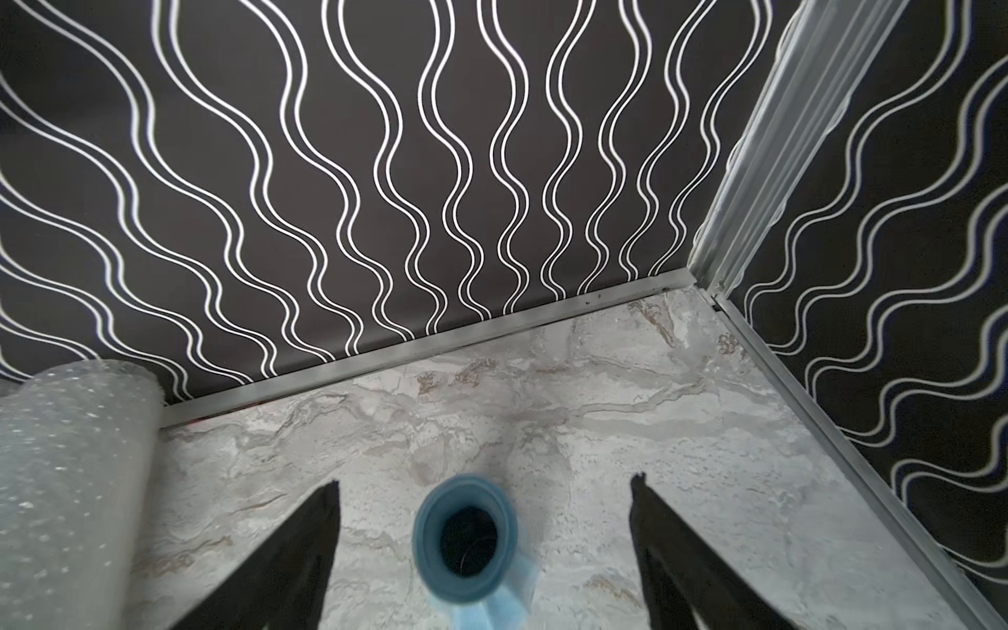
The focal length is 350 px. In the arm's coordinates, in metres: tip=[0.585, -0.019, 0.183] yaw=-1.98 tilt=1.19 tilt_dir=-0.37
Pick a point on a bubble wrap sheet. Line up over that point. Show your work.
Bubble wrap sheet: at (79, 421)
Where the gripper would land: (502, 543)
Gap right in the image ≈ -0.292 m
Gap up in the image ≈ 0.078 m
Image right, in the arm's axes = (cos(yaw), sin(yaw)) = (cos(-1.98), sin(-1.98)) = (-0.398, -0.917)
Image up, in the arm's axes = (-sin(yaw), cos(yaw)) = (0.917, -0.398)
Move = gap right · image right + gap up · image up = -0.292 · (-0.398, -0.917) + 0.078 · (0.917, -0.398) = (0.188, 0.237) m
New position = tip + move = (0.585, -0.019) + (0.188, 0.237) = (0.773, 0.218) m
Length of the move = √(0.188² + 0.237²) = 0.303 m
Lined up already (within 0.02 m)? 0.303 ≥ 0.02, so no
